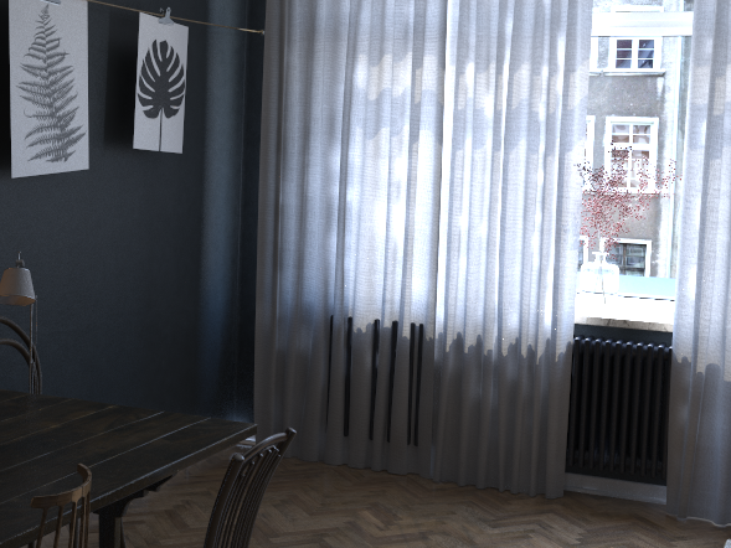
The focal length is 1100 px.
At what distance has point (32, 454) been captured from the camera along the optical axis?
282cm

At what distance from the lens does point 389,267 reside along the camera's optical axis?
5304mm

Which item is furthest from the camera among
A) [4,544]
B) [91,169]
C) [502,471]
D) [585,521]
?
[502,471]

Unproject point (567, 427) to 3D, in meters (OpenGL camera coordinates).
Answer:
(0.94, -0.71, -5.16)

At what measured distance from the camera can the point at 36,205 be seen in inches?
164

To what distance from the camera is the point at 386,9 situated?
17.2ft

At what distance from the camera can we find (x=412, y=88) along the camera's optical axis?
5.17m

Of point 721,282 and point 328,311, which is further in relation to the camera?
point 328,311

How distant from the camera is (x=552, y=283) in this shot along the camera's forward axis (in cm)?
504

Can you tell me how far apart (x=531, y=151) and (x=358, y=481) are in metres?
1.74

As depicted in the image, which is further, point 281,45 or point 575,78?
point 281,45

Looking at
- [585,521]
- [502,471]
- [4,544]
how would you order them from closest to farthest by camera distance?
[4,544] < [585,521] < [502,471]

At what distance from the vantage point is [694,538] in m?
4.62

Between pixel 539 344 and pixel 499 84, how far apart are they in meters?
1.19

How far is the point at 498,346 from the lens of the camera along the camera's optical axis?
16.7 ft

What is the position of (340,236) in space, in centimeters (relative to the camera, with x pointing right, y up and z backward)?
(-12, 19, -537)

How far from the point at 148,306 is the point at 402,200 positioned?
1.31 meters

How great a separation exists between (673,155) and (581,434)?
1.37 metres

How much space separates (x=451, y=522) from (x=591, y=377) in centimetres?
100

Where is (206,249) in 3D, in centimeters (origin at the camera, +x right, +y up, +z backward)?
(-79, 12, -545)

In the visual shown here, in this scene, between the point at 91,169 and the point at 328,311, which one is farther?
the point at 328,311

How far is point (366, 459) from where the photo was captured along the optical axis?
5451mm

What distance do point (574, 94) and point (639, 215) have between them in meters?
0.73
